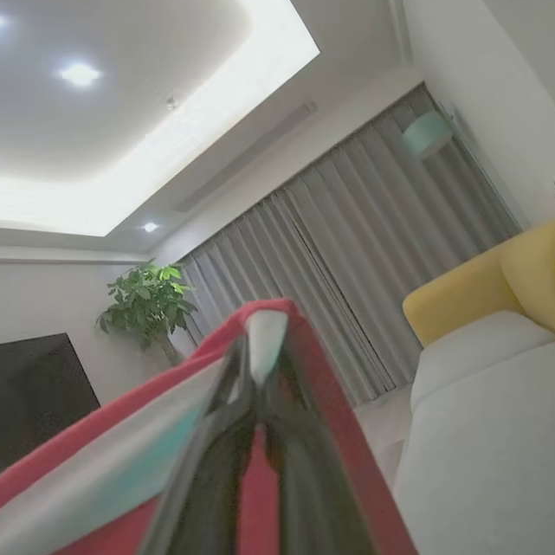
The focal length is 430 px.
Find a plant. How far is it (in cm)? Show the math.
Pixel: (150, 308)
Opposite edges: (107, 284), (186, 320)
Span in pixels = sqrt((186 - 107)**2 + (320 - 284)**2) = 87 px
Real span ~ 75.2 cm
Depth = focal length * real span / span in pixels = 430 * 75.2 / 87 = 371.7 cm
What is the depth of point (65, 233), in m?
3.263
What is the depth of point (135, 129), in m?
2.973
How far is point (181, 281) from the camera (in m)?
4.390
